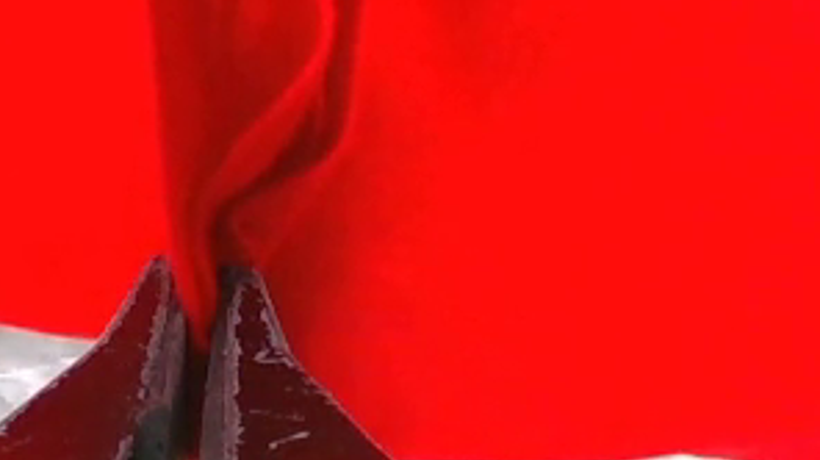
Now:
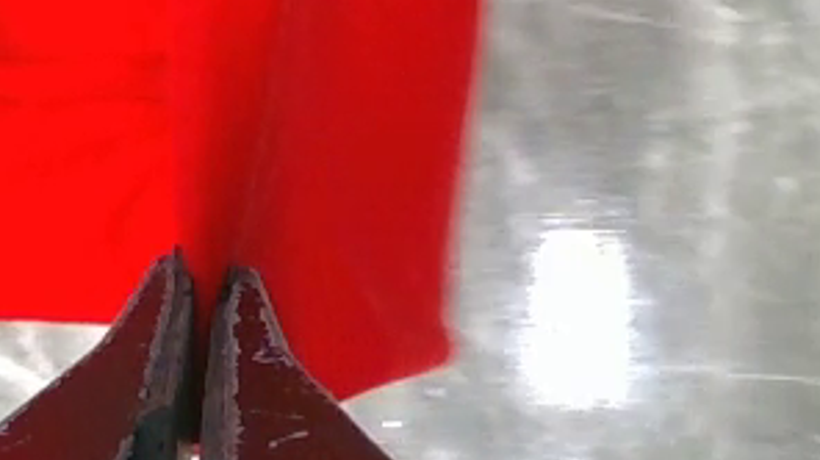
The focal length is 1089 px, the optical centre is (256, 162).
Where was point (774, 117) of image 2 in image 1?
out of view
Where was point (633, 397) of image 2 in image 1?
out of view
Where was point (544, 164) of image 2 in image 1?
out of view
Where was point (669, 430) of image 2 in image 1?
out of view
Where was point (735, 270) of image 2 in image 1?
out of view
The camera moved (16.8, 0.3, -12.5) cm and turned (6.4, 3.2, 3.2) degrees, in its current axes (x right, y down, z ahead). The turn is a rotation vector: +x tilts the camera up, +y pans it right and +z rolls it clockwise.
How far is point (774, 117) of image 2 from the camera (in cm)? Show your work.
Same point in image 1: out of view, so can't triangulate
Estimated depth ≈ 31.3 cm
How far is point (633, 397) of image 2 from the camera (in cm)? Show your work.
Same point in image 1: out of view, so can't triangulate
Estimated depth ≈ 31.4 cm
